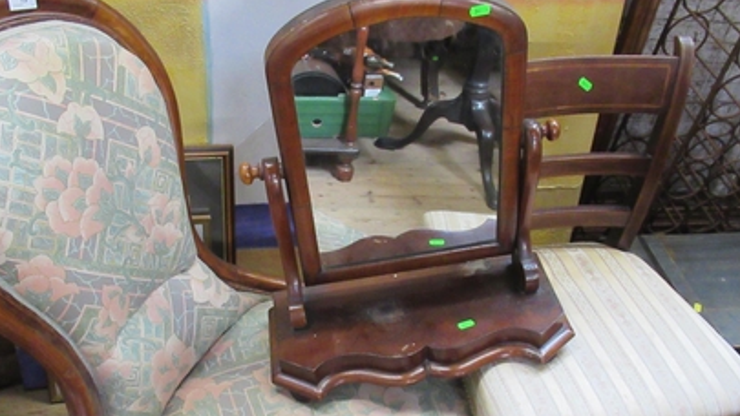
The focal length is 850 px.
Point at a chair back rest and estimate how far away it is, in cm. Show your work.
Pixel: (609, 99)
Opposite edges: (576, 225), (633, 55)
Apparent size = sqrt((633 - 576)^2 + (225 - 55)^2) = 179 px
Real size ≈ 29.7 cm
Depth = focal length * real size / apparent size = 850 * 29.7 / 179 = 141.0 cm
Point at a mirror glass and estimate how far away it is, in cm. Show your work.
Pixel: (402, 135)
Opposite edges: (393, 256), (413, 17)
Apparent size = sqrt((413 - 393)^2 + (256 - 17)^2) = 240 px
Real size ≈ 36.8 cm
Depth = focal length * real size / apparent size = 850 * 36.8 / 240 = 130.3 cm
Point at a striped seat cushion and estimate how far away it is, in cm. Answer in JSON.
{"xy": [613, 376], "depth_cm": 132.2}
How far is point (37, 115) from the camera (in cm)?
106.6
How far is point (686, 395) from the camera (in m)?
1.305
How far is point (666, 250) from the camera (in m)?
1.820
